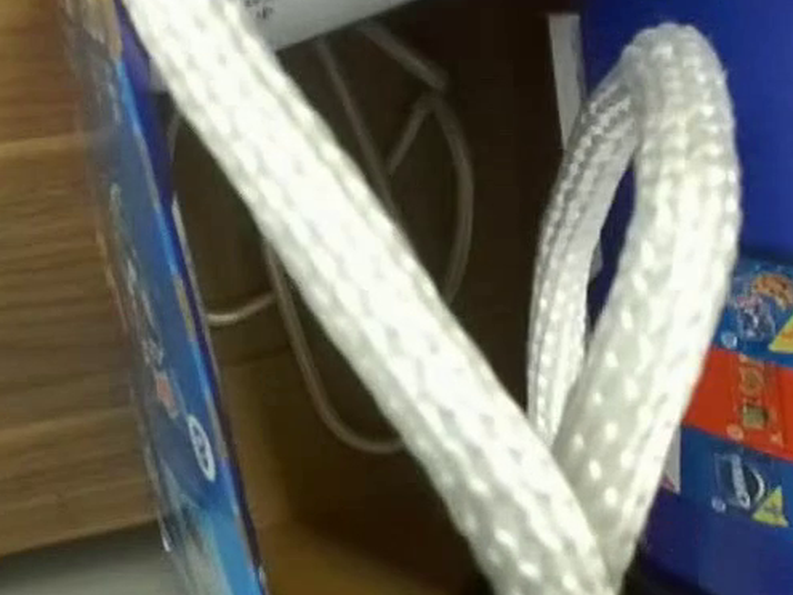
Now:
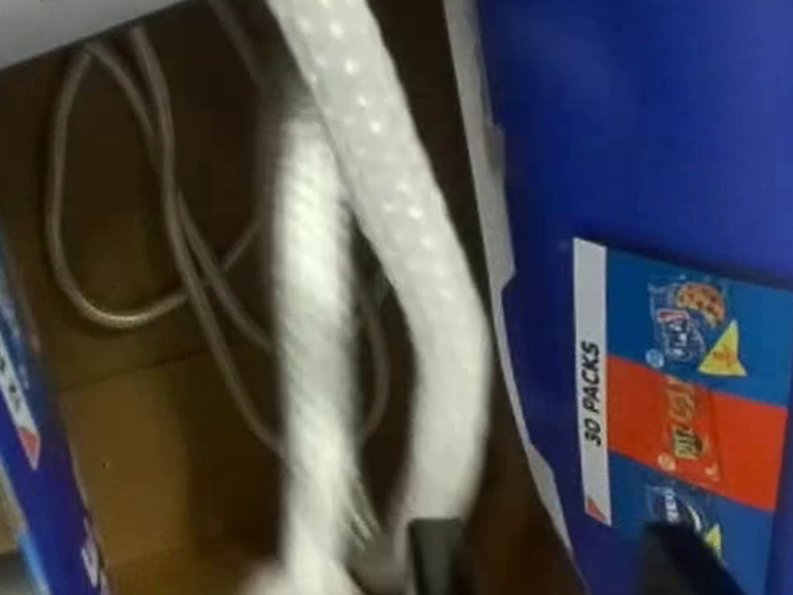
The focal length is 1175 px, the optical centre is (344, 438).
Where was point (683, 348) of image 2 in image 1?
[755, 330]
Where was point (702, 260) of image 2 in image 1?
[775, 252]
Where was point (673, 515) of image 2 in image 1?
[739, 481]
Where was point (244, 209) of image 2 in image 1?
hidden
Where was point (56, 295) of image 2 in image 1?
hidden
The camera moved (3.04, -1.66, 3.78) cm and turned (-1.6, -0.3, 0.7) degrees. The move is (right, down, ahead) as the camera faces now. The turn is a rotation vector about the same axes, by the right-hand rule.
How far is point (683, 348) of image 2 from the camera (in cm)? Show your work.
Match in image 1: (755, 330)
Lens distortion: small
With the camera's turn undone = (755, 330) rotated by (1.6, 0.3, -0.7) degrees = (762, 292)
Shift in x = 762 - 683 = 79 px
Pixels from centre = 762 - 344 = 418 px
Depth = (focal length * move right - pixels from centre * move ahead) / shift = (1175 * 3.04 - 418 * 3.78) / 79 = (3572 - 1580.04) / 79 = 1991.96 / 79 = 25.2 cm
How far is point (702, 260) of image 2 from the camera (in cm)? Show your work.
Match in image 1: (775, 252)
Lens distortion: small
With the camera's turn undone = (775, 252) rotated by (1.6, 0.3, -0.7) degrees = (782, 212)
Shift in x = 782 - 702 = 80 px
Pixels from centre = 782 - 344 = 438 px
Depth = (focal length * move right - pixels from centre * move ahead) / shift = (1175 * 3.04 - 438 * 3.78) / 80 = (3572 - 1655.64) / 80 = 1916.36 / 80 = 24.0 cm
